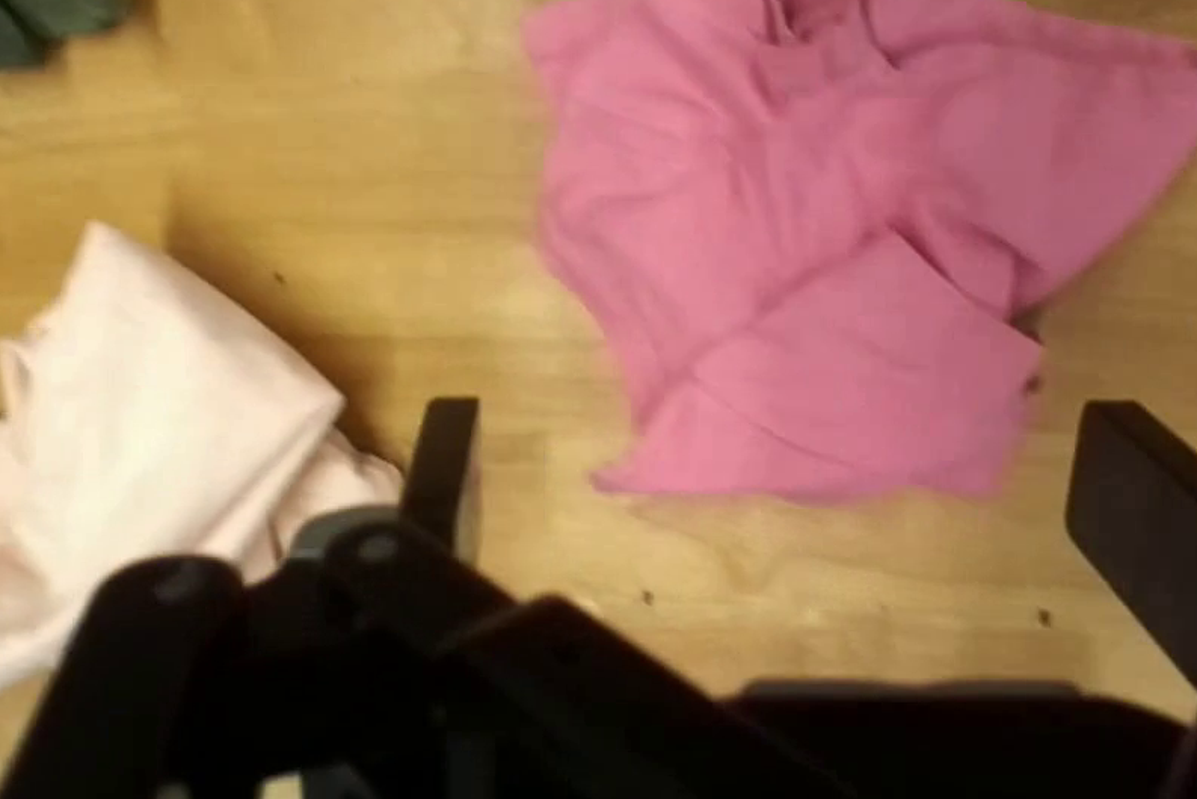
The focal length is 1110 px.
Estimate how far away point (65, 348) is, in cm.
43.6
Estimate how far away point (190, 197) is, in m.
0.51
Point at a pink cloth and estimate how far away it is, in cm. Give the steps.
Pixel: (859, 148)
Endpoints: (541, 212), (1140, 212)
Size in the image = 1140 - 541 = 599 px
Physical size ≈ 22.3 cm
Depth = focal length · physical size / size in the image = 1110 · 22.3 / 599 = 41.3 cm
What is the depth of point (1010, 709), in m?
0.09
